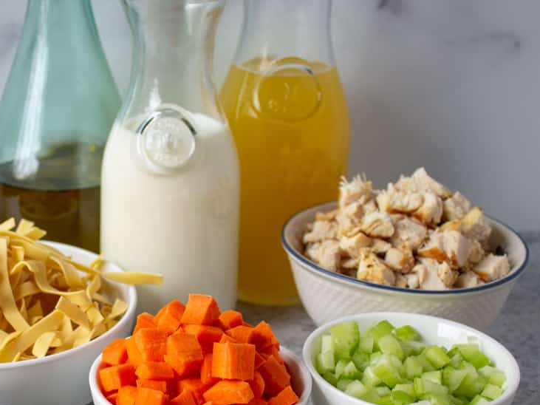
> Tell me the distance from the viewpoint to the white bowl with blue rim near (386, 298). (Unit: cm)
76.1 cm
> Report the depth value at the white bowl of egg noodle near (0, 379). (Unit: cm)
70.8 cm
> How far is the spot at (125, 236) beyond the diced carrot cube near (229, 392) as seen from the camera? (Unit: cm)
16.3 cm
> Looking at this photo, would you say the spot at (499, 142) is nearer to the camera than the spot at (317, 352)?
no
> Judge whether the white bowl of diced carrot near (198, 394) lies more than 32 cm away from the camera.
yes
